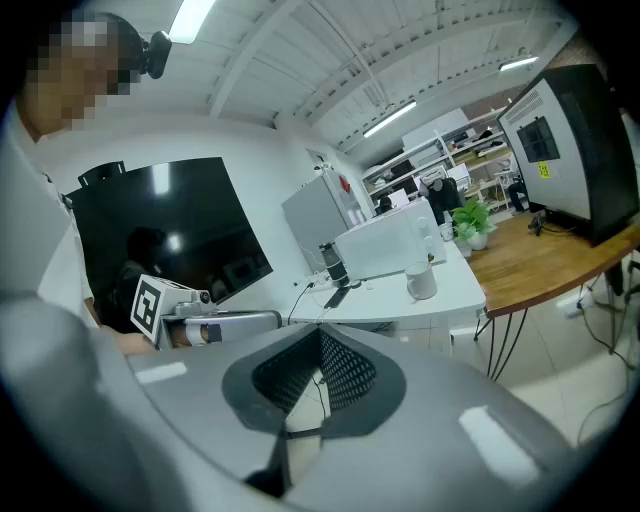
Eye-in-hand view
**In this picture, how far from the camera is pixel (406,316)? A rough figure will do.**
Estimated at 38 cm.

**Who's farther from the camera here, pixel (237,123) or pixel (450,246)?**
Pixel (237,123) lies farther out.

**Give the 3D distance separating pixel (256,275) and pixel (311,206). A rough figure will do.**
I'd say 77 cm.

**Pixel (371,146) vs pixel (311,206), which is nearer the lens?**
Pixel (311,206) is in front.

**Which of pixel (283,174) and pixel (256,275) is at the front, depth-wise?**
Pixel (256,275).

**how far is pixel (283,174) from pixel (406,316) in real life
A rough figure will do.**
Best guess: 173 cm.

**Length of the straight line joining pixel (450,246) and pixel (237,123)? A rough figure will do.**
roughly 224 cm

